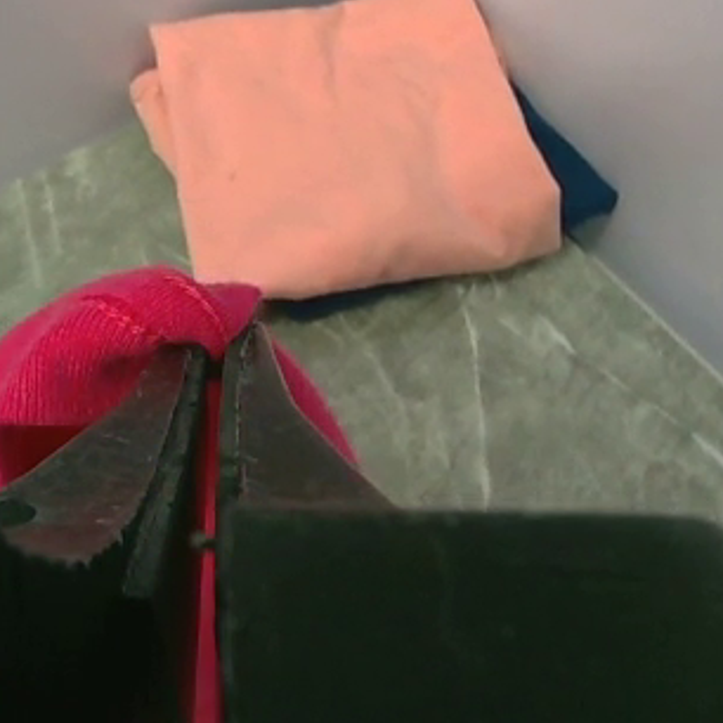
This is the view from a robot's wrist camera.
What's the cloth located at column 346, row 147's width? 0.219 metres
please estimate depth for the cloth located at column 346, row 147 0.583 metres
